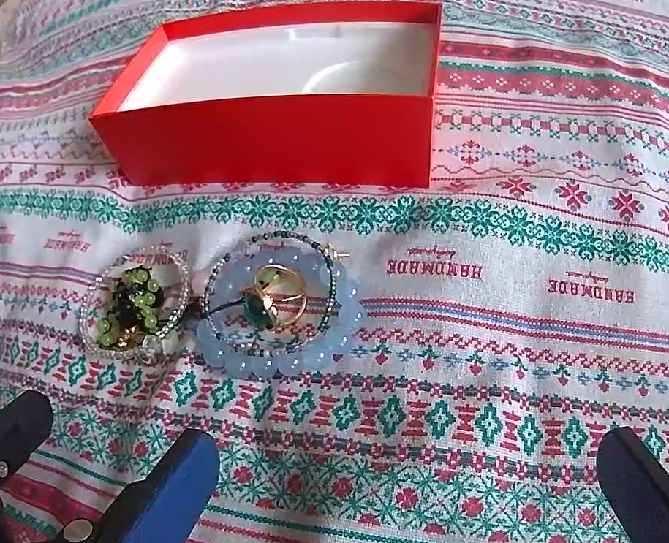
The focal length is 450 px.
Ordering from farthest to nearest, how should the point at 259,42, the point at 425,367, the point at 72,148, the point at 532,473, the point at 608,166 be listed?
the point at 72,148 → the point at 259,42 → the point at 608,166 → the point at 425,367 → the point at 532,473

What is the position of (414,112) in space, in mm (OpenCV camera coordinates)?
(31, -67, 178)

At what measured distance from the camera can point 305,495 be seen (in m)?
0.147

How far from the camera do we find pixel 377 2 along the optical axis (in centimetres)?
22.1

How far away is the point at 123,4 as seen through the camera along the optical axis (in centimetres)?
39.7

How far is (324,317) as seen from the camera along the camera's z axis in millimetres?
189

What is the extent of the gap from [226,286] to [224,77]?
124 millimetres

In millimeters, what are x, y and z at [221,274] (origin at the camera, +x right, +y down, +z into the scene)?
(-53, 1, 208)

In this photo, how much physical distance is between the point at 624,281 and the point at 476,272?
0.070 meters

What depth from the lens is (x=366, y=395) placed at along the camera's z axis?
6.70 inches

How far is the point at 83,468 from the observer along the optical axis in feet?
0.533

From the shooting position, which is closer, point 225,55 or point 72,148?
point 225,55

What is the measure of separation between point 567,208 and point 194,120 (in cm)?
18.3

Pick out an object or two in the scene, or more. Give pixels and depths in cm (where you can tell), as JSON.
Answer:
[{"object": "open red box", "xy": [280, 147], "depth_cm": 21.0}, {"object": "green stone", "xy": [261, 310], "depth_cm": 18.9}, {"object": "pale blue bead bracelet", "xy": [280, 362]}, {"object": "patterned bedspread", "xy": [573, 321], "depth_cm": 16.9}]

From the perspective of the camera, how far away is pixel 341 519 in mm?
133

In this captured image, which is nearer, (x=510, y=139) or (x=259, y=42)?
(x=510, y=139)

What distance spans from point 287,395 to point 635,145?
22.3 centimetres

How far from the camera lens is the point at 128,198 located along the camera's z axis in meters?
0.254
